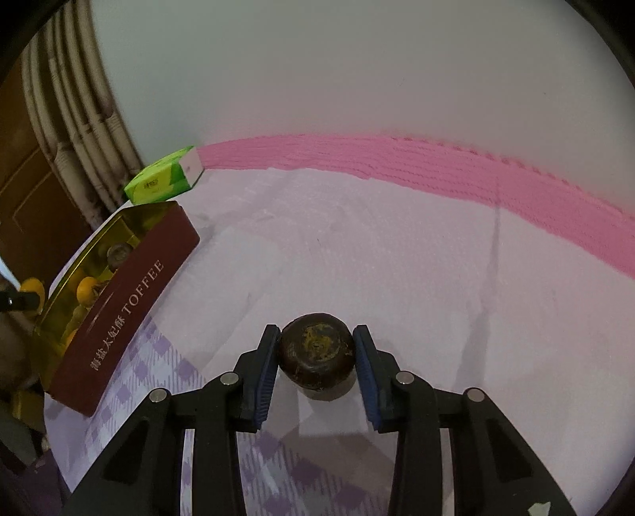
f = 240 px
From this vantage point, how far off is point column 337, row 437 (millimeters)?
101
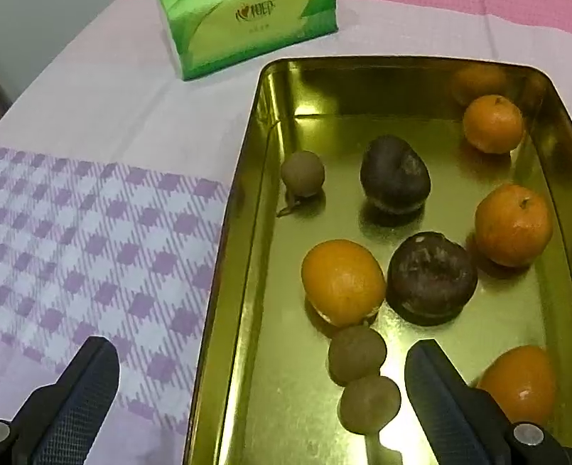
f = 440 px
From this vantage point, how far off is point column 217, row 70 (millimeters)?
321
